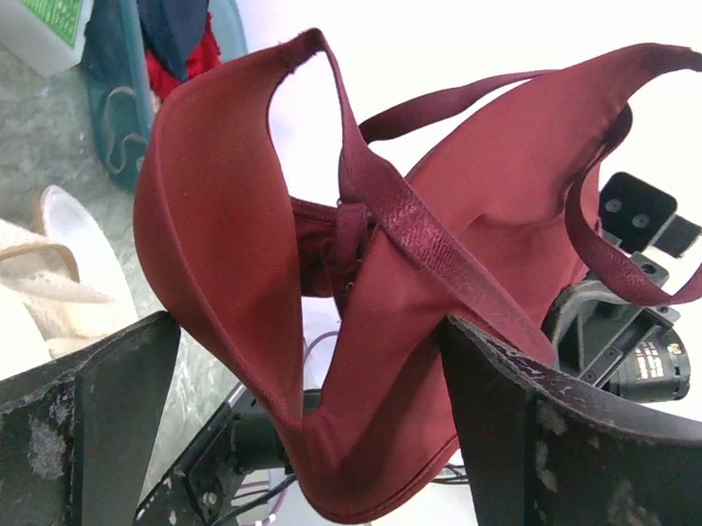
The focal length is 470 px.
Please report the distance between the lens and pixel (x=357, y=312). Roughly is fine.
The depth is 13 centimetres.
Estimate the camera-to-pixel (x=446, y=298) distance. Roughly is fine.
Its depth is about 14 centimetres.
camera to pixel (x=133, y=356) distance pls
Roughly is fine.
I'd estimate 11 centimetres.
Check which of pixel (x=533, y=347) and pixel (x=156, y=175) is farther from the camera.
Pixel (x=533, y=347) is deeper.
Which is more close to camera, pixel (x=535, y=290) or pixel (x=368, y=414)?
pixel (x=368, y=414)
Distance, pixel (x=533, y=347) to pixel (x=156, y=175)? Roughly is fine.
Around 12 centimetres.
